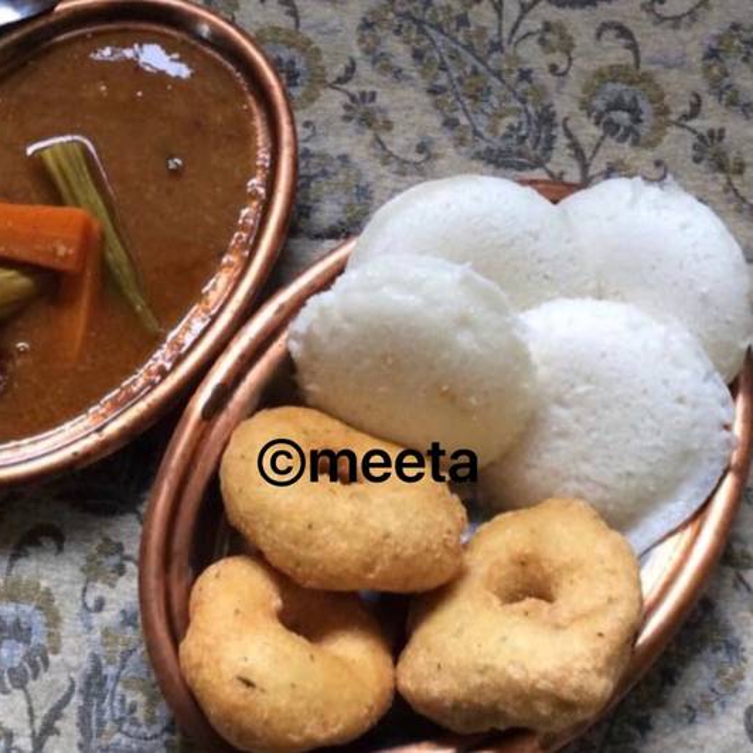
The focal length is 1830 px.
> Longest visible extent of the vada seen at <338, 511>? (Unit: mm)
71 millimetres
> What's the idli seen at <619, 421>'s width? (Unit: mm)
73 millimetres
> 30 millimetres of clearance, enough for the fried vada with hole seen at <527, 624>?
nope
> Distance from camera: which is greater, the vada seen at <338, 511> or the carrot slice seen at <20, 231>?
the carrot slice
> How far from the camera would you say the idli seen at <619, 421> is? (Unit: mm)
515 millimetres
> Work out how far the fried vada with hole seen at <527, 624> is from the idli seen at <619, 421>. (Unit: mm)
70 millimetres
